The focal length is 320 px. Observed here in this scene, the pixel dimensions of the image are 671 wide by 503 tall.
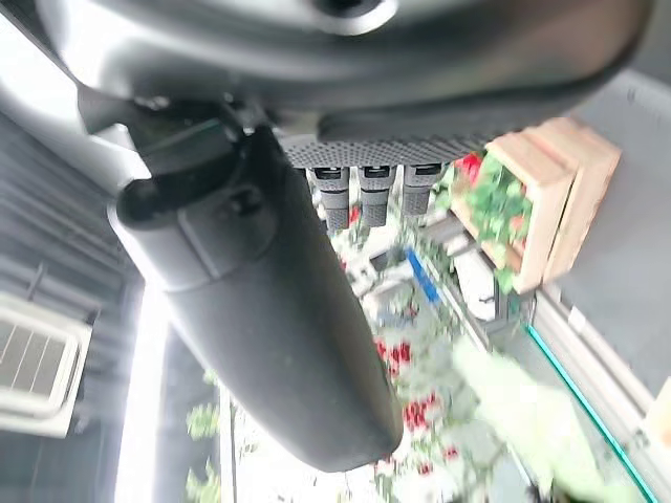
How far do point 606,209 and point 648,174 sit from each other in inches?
5.07

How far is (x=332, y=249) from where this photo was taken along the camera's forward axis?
7.3 centimetres

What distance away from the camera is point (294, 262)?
60 mm

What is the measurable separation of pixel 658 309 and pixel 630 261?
0.097 m

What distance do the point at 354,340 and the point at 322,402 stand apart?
16mm

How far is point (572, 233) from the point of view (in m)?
0.618

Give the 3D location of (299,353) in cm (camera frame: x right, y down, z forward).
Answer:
(-0.7, 1.9, 6.6)

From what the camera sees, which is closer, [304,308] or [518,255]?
[304,308]

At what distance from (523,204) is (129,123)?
0.782m

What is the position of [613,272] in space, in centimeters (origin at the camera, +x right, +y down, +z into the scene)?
(57.6, 2.4, 64.1)

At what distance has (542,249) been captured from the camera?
2.117 feet

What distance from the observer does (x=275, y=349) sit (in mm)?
64

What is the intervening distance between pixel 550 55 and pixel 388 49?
0.023m

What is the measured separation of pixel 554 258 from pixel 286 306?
0.804 metres

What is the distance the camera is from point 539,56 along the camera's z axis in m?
0.043

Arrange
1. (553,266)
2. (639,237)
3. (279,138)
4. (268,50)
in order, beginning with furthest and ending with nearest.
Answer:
1. (553,266)
2. (639,237)
3. (279,138)
4. (268,50)

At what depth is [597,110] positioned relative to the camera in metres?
0.497

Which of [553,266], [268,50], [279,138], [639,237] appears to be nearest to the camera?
[268,50]

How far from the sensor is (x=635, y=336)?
65.9 cm

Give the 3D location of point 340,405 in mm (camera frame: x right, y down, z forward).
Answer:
(2, 34, 75)

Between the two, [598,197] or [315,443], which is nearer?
[315,443]

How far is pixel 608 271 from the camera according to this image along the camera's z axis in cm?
65.7
